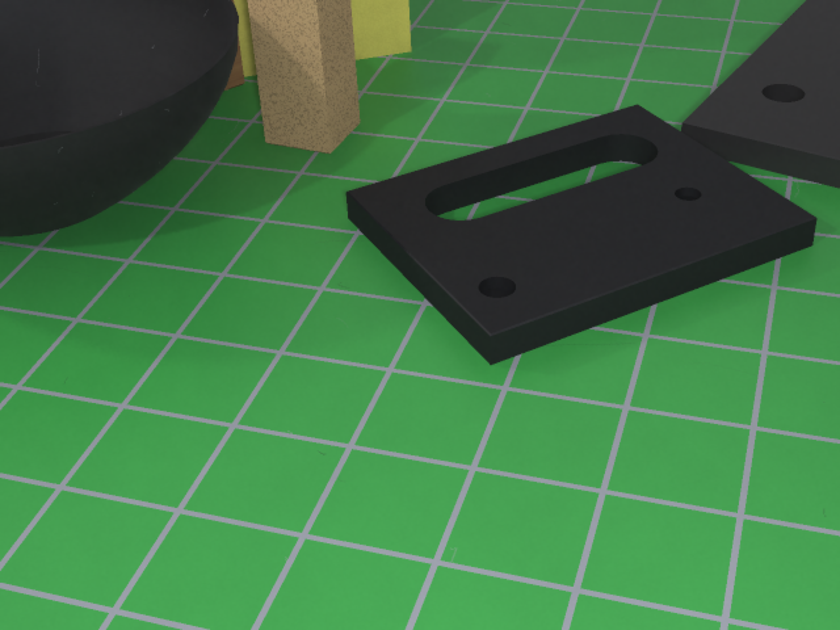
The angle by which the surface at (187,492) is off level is 0 degrees.
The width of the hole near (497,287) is 1 cm.
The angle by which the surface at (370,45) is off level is 90 degrees.
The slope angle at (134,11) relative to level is 59 degrees.
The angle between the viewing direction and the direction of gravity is 54 degrees.
